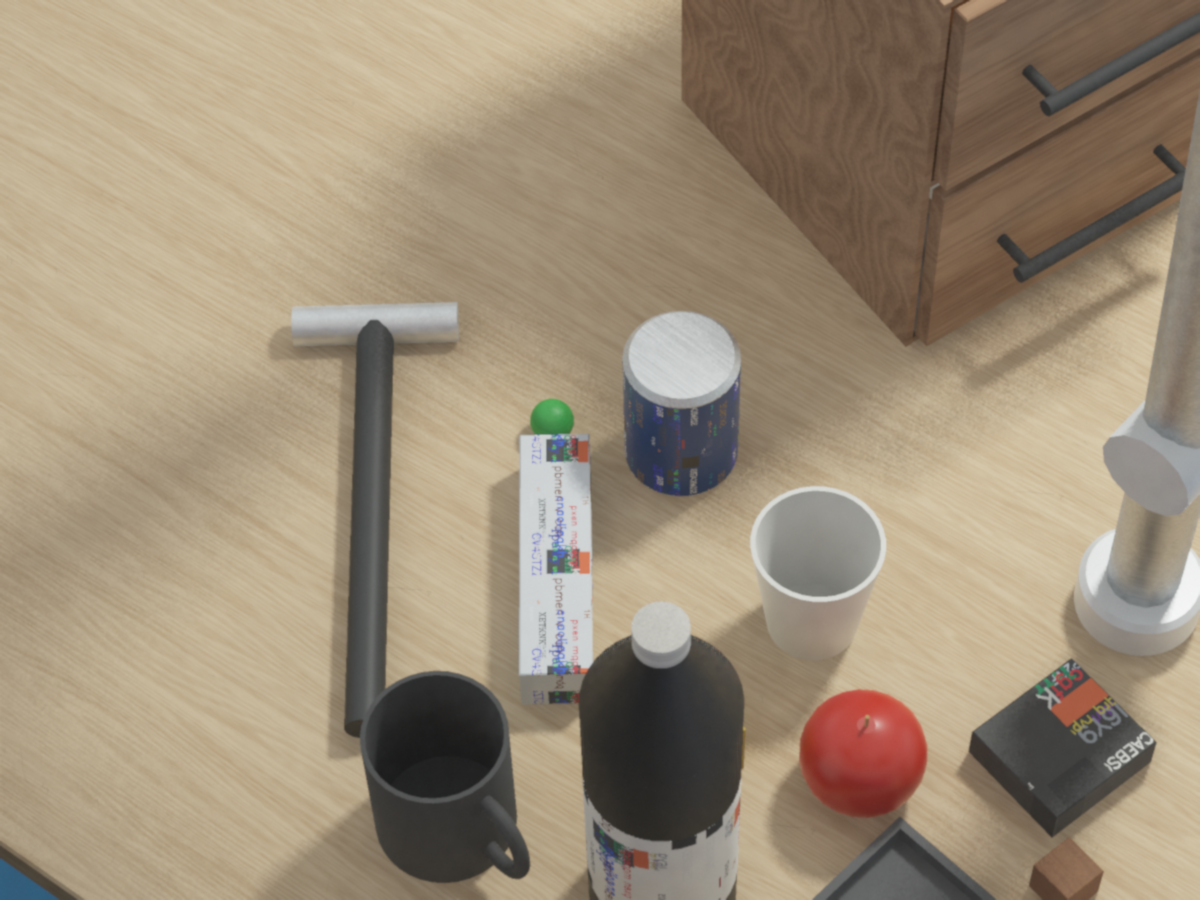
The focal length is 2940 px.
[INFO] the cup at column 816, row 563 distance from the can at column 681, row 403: 14 cm
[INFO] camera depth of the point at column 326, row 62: 212 cm
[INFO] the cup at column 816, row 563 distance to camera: 185 cm
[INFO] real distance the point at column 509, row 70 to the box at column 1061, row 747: 66 cm
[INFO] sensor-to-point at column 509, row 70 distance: 211 cm
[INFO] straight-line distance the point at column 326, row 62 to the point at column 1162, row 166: 60 cm
